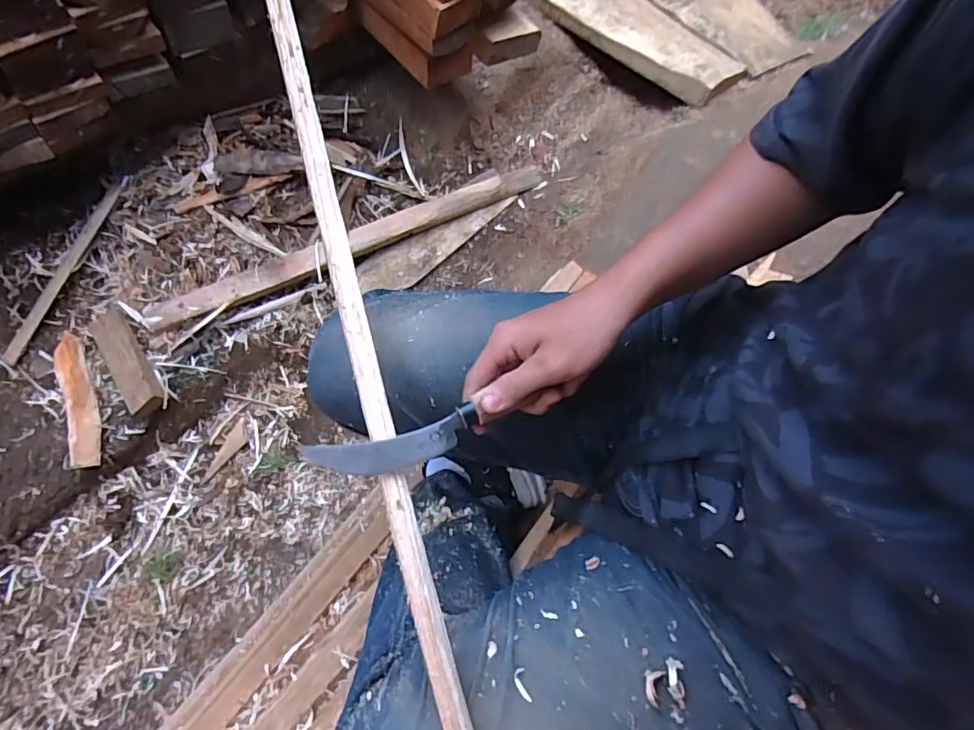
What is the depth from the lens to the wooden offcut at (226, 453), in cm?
103.6
